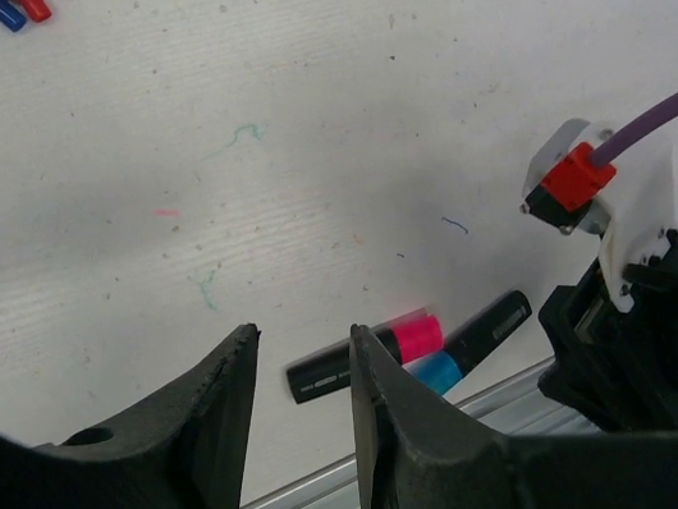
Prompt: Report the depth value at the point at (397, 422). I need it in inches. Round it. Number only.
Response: 3

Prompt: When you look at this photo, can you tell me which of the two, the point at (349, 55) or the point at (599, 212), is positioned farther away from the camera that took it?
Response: point at (349, 55)

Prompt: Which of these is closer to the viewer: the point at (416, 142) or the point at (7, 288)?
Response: point at (7, 288)

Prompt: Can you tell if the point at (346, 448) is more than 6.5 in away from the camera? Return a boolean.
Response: True

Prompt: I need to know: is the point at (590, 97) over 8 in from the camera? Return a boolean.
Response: True

